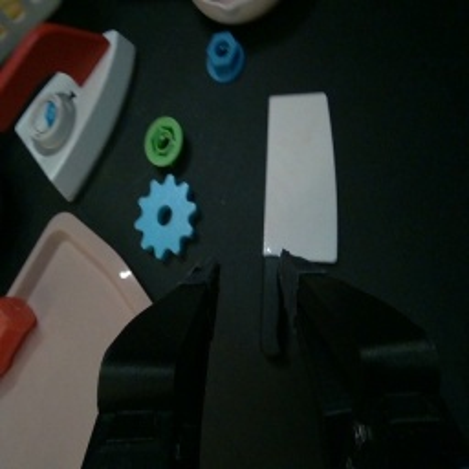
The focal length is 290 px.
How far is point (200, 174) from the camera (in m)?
0.239
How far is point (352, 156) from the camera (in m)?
0.211
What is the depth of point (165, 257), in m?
0.232
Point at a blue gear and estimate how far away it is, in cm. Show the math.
Pixel: (167, 215)
Endpoints: (139, 199), (191, 234)
Size in the image = √((191 - 139)² + (234 - 199)²) = 63 px
Physical size ≈ 5.4 cm
Distance = focal length × physical size / size in the image = 290 × 5.4 / 63 = 24.9 cm
